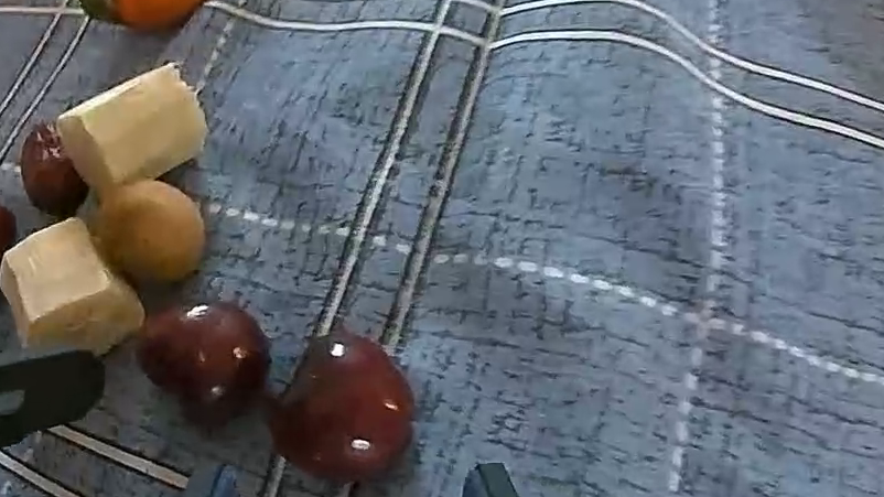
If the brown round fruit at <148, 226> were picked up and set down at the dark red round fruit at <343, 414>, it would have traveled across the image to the right.
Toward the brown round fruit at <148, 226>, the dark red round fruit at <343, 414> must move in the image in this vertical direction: up.
